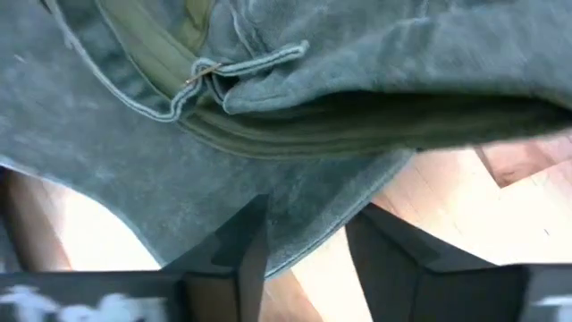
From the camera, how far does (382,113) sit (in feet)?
0.316

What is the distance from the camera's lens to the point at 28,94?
5.97 inches

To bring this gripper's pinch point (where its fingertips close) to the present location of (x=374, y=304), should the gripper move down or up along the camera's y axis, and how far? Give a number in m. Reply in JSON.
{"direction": "down", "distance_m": 0.023}

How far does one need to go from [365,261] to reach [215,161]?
7.5 cm

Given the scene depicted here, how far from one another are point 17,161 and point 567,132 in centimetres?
22.6

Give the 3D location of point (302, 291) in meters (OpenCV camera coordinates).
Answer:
(0.008, 0.060, 0.133)

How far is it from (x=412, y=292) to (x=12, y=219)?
0.837 feet

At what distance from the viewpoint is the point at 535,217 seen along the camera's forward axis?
99 mm

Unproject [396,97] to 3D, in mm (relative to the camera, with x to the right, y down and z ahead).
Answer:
(36, -20, 94)

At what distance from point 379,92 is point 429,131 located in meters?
0.020

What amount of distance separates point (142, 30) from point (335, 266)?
135 millimetres

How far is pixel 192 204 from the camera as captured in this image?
0.133 metres

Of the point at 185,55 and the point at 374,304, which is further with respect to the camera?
the point at 185,55

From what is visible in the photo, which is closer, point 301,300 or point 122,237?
point 301,300

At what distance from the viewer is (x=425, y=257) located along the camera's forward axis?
0.062 metres

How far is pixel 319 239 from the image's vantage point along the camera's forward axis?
0.344 ft

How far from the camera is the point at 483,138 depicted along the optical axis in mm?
83

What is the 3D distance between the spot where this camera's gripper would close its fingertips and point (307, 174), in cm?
1.3

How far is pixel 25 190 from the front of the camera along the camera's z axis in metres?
0.191

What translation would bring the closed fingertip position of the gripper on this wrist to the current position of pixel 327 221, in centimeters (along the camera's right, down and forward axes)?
(0.5, 0.4, -0.5)

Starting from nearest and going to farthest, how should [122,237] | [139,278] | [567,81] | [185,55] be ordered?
[139,278]
[567,81]
[185,55]
[122,237]

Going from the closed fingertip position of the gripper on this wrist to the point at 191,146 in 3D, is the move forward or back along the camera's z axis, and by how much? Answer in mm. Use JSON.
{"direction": "forward", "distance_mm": 24}

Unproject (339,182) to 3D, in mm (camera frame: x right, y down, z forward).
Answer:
(20, 8, 105)

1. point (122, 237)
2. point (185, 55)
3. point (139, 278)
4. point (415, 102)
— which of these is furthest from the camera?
point (122, 237)

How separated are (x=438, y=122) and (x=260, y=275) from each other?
2.76 inches

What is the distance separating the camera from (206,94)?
0.401 ft

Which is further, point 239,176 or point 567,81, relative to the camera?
point 239,176
